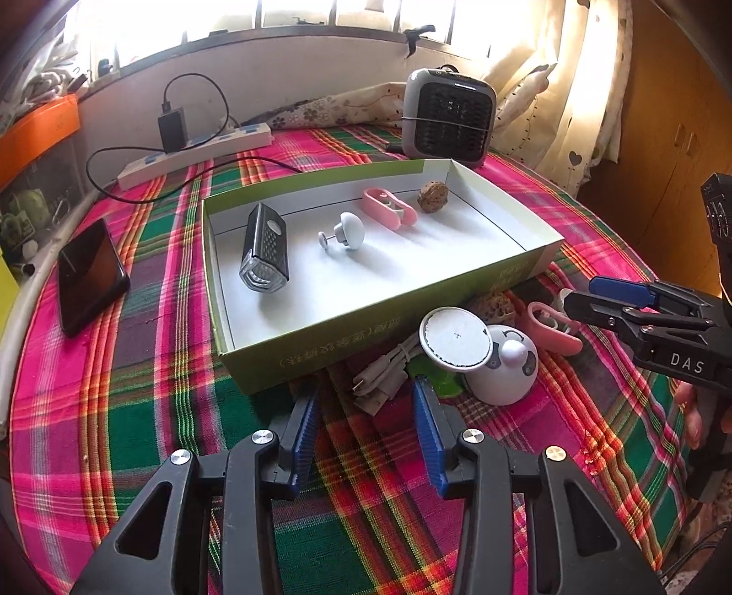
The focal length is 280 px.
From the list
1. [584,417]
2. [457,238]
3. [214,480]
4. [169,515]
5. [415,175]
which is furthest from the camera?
[415,175]

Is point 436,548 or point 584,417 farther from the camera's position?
point 584,417

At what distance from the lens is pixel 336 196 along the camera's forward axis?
229 millimetres

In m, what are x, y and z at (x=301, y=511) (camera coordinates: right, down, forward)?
(-0.026, 0.082, 0.091)

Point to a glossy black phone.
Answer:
[89, 275]

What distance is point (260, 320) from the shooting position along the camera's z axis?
0.485 feet

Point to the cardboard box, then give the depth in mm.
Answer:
[366, 339], 132 mm

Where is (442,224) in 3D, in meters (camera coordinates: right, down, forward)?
(0.065, -0.073, 0.226)

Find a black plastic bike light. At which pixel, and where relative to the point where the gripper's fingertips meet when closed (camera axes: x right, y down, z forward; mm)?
(266, 247), offset (-58, -71, 24)

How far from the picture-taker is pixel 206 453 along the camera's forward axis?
10.1 cm

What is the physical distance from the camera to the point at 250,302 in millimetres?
156

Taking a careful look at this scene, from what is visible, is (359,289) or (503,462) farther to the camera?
(359,289)

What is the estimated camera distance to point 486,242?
0.22 metres

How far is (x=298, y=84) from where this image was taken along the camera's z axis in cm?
39.1

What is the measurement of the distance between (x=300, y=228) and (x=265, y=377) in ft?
0.43

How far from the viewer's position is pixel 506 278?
0.17 meters

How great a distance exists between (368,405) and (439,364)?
3.7cm

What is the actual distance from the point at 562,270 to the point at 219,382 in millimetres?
274

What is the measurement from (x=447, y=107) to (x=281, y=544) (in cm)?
40.6

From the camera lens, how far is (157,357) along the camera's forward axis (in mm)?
128
